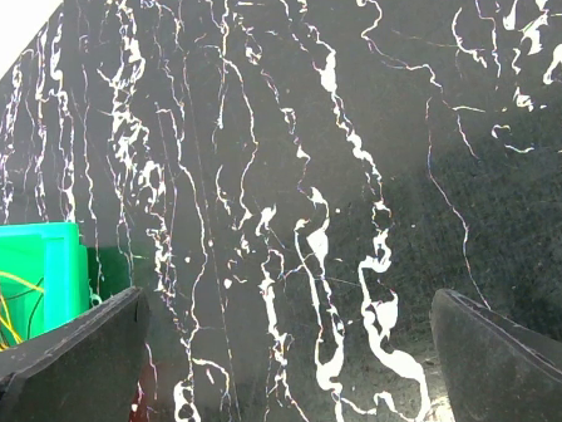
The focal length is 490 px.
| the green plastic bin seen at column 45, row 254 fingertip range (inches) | 13.7 |
